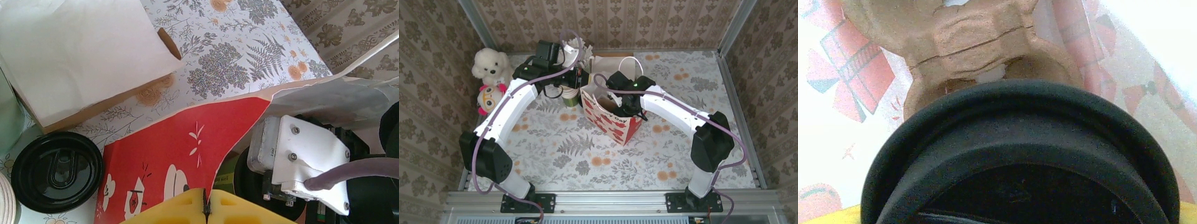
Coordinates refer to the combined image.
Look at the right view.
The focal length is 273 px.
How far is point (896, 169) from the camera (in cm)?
6.8
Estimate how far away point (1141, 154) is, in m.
0.068
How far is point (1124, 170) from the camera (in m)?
0.057
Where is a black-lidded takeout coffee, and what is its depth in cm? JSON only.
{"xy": [1020, 141], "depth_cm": 5.4}
